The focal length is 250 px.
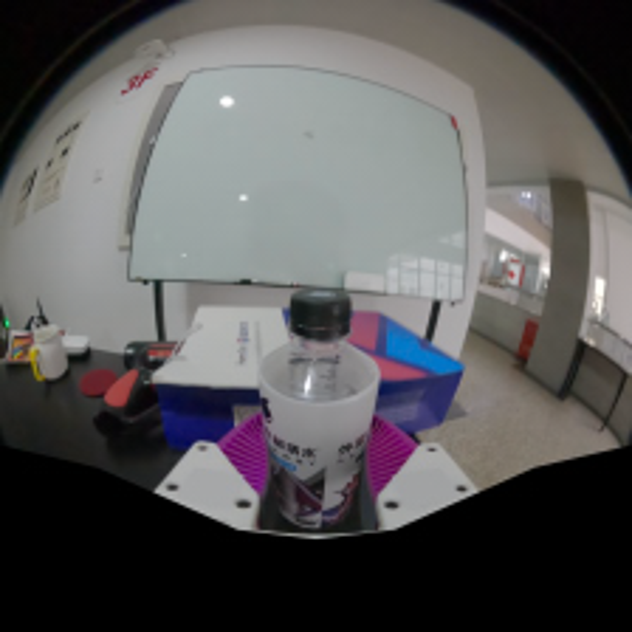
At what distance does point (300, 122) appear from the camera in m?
0.62

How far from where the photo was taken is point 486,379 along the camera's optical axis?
2.15 m

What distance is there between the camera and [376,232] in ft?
2.43

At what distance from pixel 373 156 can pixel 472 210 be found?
946 millimetres

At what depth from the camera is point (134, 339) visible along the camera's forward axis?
1079mm

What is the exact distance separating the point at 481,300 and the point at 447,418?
355.7 cm

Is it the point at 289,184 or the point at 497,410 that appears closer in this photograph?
the point at 289,184

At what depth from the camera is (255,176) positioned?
63.7cm

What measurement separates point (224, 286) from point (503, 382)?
2867mm

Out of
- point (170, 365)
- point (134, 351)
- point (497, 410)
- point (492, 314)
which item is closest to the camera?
point (170, 365)

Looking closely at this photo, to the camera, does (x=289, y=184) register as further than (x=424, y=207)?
No

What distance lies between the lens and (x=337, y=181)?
2.252ft

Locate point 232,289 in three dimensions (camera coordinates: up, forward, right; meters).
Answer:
(0.125, 1.139, -0.403)

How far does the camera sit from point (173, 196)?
23.52 inches

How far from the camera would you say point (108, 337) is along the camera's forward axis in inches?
40.74

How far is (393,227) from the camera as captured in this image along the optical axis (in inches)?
29.48

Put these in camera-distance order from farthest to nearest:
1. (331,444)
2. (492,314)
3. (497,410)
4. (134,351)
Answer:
1. (492,314)
2. (497,410)
3. (134,351)
4. (331,444)

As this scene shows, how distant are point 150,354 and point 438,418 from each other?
46.7 cm

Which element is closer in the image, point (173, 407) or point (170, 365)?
point (173, 407)

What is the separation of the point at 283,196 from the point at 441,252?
58.6cm

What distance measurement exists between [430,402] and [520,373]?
326.1cm

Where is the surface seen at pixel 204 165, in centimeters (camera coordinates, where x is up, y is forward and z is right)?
(46.3, 59.8, -34.5)

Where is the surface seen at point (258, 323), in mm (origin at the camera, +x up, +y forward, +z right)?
(-14, 439, -106)
